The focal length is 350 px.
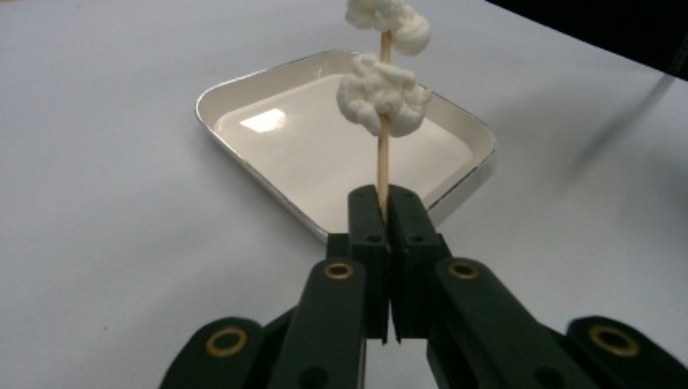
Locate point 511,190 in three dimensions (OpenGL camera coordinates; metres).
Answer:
(0.108, 0.002, -0.222)

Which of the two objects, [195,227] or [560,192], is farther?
[560,192]

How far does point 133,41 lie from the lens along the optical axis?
0.910 feet

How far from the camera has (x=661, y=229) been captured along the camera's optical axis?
0.219m

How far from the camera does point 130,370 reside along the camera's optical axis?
0.123m

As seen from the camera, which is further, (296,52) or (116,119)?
(296,52)

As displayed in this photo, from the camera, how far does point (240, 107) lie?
23.3cm

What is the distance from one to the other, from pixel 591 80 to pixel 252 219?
382mm

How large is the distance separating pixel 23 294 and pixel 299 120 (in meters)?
0.163

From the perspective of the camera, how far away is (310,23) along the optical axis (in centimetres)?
35.5

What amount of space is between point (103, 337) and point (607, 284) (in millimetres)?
234

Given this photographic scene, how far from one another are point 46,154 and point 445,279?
21.5cm

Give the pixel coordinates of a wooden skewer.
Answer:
(382, 158)

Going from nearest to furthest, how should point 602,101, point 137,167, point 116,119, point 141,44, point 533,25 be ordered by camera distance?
point 137,167 < point 116,119 < point 141,44 < point 602,101 < point 533,25

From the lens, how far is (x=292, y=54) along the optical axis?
0.302 m

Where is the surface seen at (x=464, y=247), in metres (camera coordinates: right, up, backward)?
(0.064, -0.028, -0.185)

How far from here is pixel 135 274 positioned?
0.484 feet

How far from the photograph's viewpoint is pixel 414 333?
0.077 meters
